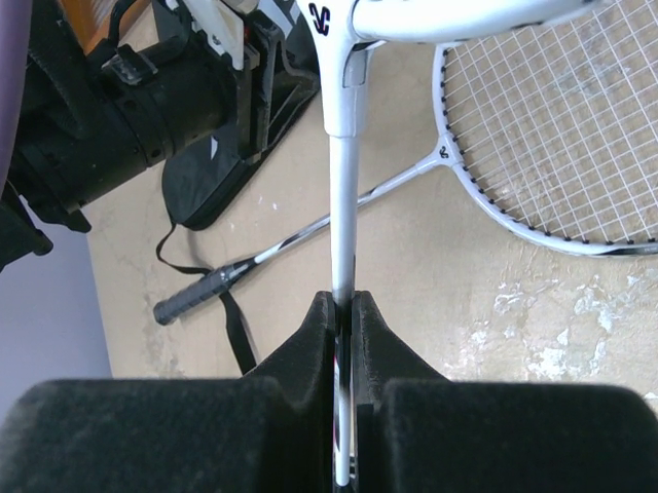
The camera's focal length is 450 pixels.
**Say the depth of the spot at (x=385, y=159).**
~32.8 cm.

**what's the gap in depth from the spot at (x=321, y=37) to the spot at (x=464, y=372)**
~21.4 cm.

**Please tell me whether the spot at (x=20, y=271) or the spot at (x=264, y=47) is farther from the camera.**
The spot at (x=20, y=271).

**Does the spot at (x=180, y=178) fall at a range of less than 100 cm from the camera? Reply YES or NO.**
YES.

